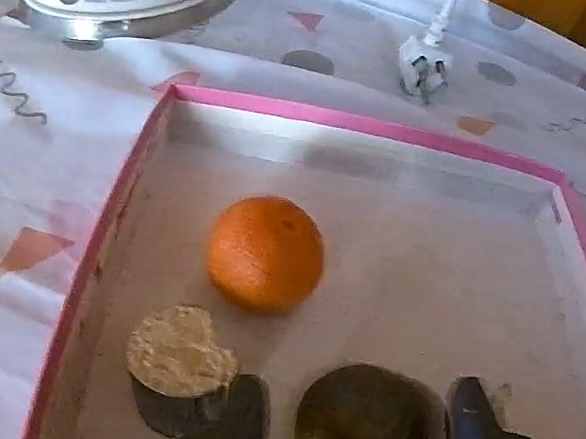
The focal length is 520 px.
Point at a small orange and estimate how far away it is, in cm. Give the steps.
Position in the image: (263, 254)
Endpoints: (223, 211), (307, 296)
Span in pixels = √((307 - 223)² + (296 - 211)²) = 120 px
Real span ≈ 3.8 cm
Distance = focal length × real span / span in pixels = 520 × 3.8 / 120 = 16.5 cm
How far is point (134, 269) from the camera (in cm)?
17.3
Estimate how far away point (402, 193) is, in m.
0.234
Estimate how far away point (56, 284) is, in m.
0.165
